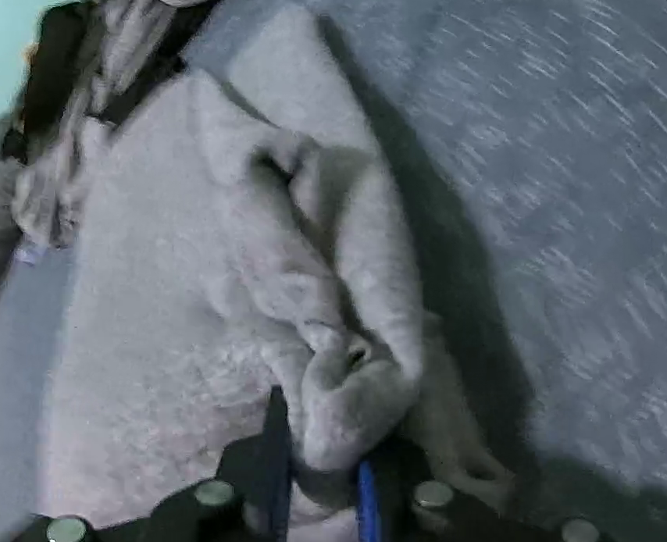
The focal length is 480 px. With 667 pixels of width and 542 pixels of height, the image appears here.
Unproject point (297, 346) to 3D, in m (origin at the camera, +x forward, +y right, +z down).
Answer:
(0.127, -0.009, 0.020)

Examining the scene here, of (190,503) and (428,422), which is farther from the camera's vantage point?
(428,422)

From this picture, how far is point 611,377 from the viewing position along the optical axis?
0.104 meters

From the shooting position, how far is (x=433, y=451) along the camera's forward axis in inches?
4.34

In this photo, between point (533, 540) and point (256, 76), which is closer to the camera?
point (533, 540)

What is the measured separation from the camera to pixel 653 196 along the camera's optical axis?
0.110 m

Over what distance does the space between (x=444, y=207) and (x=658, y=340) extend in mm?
88

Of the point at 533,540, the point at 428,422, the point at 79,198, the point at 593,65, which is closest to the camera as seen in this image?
the point at 533,540

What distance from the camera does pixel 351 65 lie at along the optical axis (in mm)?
242

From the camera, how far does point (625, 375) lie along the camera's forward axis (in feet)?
0.331

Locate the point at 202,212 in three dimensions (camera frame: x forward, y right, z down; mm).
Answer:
(219, -61, -27)

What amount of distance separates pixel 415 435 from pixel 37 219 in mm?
633

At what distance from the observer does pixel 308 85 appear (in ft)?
0.732

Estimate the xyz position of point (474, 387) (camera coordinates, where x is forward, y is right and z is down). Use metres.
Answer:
(0.132, 0.041, 0.034)

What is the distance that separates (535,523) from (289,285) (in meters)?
0.095

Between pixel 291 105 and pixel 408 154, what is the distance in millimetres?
72

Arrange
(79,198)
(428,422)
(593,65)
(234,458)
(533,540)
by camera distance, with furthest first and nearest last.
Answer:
(79,198), (593,65), (428,422), (234,458), (533,540)

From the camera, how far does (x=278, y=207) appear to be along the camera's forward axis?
152mm

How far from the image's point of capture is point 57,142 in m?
0.528

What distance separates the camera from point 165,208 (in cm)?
25.2

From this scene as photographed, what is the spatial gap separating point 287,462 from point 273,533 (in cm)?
2.2

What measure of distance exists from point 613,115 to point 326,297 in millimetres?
106

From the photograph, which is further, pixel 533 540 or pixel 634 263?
pixel 634 263
